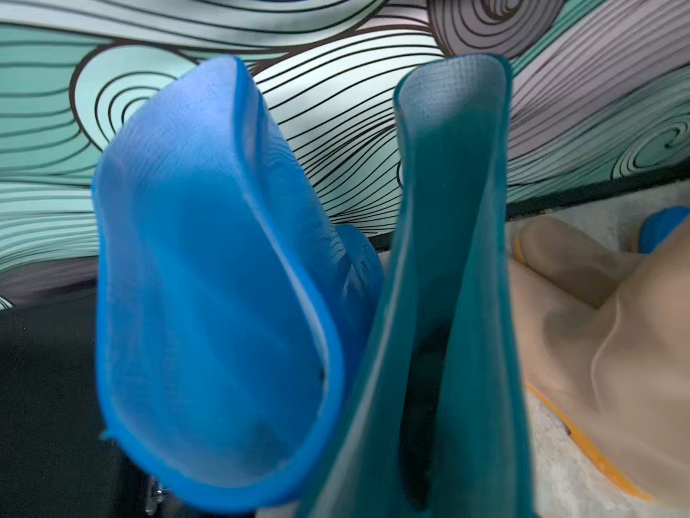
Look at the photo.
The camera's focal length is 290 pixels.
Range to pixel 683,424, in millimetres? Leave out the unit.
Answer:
162
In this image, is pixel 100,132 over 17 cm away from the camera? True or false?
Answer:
True.
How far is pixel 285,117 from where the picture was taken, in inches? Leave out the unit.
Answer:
11.1
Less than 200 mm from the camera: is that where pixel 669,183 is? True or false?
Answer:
False.
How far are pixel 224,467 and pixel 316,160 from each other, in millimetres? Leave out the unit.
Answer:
285
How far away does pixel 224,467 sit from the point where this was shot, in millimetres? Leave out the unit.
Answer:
89
